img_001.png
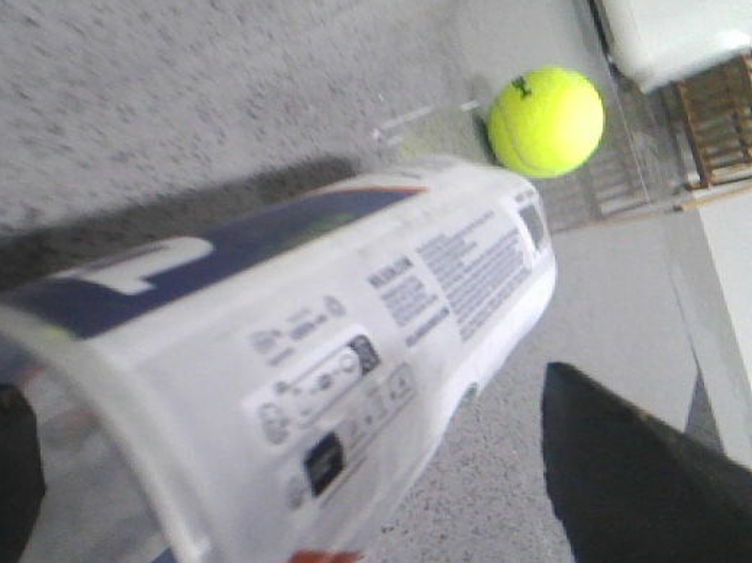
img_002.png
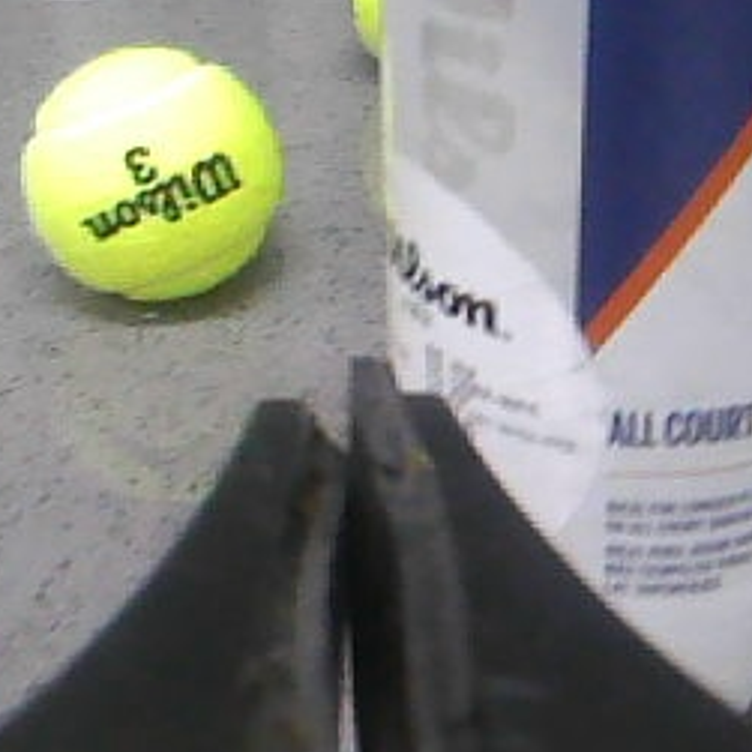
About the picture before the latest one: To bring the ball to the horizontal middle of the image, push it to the left.
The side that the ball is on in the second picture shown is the left.
